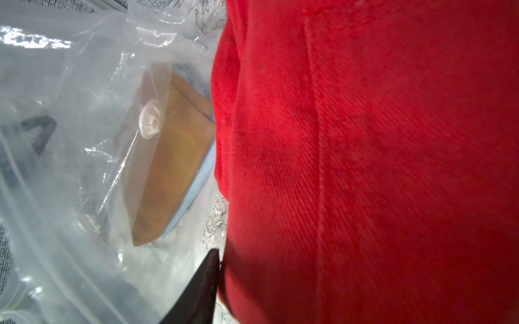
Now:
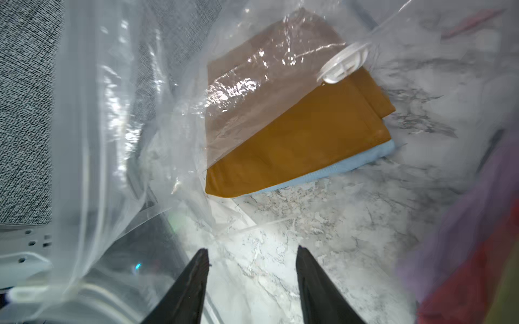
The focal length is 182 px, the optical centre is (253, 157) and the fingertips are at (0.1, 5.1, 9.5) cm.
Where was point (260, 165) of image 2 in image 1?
[161, 199]
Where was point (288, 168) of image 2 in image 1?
[176, 189]
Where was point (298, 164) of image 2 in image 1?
[180, 182]
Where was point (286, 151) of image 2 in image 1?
[171, 177]
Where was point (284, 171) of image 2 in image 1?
[175, 193]
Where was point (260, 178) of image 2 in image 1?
[163, 209]
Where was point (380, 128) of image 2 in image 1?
[208, 124]
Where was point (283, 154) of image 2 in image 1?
[170, 180]
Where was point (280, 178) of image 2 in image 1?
[175, 200]
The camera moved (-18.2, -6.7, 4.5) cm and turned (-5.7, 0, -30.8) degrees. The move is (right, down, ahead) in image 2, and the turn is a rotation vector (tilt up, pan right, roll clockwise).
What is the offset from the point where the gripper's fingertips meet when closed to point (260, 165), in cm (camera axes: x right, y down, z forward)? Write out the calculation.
Same point in image 1: (161, 199)
Lens distortion: small
Corrected for the turn = (161, 199) rotated by (5.7, 0, 30.8) degrees = (158, 129)
Shift in x = 158 - 260 = -102 px
Pixels from centre = 158 - 253 = -95 px
Depth = (focal length * move right - pixels from centre * move ahead) / shift = (182 * (-18.2) - (-95) * 4.5) / (-102) = (-3312.4 - (-427.5)) / (-102) = -2884.9 / (-102) = 28.3 cm
Right of the camera ~ 1.2 cm
Down from the camera ~ 1.1 cm
From the fingertips = (right, down, depth) - fingertips = (1.2, 1.1, 28.3) - (0.1, 5.1, 9.5) = (1.1, -4.0, 18.8) cm
Between the fingers? no
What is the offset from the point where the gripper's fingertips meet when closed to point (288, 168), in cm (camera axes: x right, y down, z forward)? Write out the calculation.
Same point in image 1: (176, 189)
Lens distortion: small
Corrected for the turn = (176, 189) rotated by (5.7, 0, 30.8) degrees = (175, 128)
Shift in x = 175 - 288 = -113 px
Pixels from centre = 175 - 253 = -78 px
Depth = (focal length * move right - pixels from centre * move ahead) / shift = (182 * (-18.2) - (-78) * 4.5) / (-113) = (-3312.4 - (-351)) / (-113) = -2961.4 / (-113) = 26.2 cm
Right of the camera = (x - centre x) * depth / focal length = (288 - 253) * 26.2 / 182 = 5.0 cm
Down from the camera = (y - centre y) * depth / focal length = (168 - 157) * 26.2 / 182 = 1.6 cm
From the fingertips = (right, down, depth) - fingertips = (5.0, 1.6, 26.2) - (0.1, 5.1, 9.5) = (4.9, -3.5, 16.7) cm
Between the fingers? no
